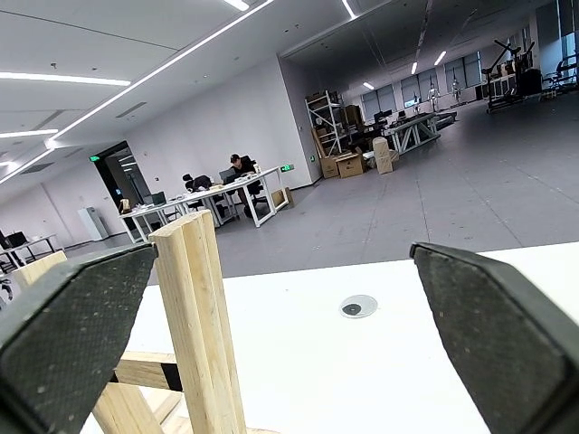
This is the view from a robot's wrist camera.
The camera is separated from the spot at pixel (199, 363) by 16.3 cm.
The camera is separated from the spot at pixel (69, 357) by 6.5 cm.
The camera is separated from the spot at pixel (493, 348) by 6.0 cm.
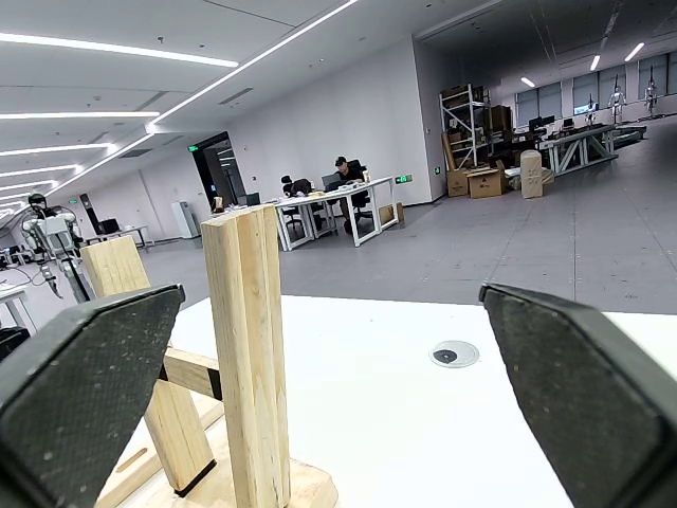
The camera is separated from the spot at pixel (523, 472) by 24.5 cm.
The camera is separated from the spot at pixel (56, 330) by 6.5 cm.
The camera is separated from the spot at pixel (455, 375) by 36.3 cm.
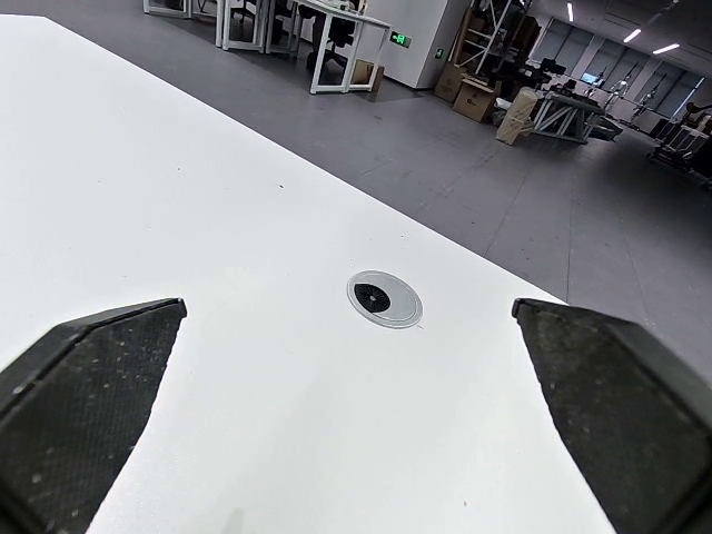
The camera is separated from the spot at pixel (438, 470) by 16.5 cm.
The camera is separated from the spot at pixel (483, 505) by 15.8 cm.
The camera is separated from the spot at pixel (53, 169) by 24.9 cm.
